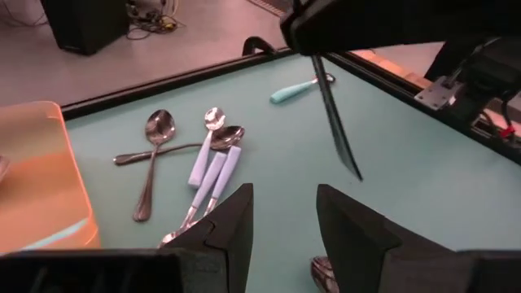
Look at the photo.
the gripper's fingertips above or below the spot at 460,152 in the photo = Below
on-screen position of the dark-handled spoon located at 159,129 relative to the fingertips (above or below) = Above
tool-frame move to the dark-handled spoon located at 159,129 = Left: 6.0 inches, down: 1.7 inches, forward: 10.0 inches
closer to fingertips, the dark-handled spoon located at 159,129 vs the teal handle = The dark-handled spoon
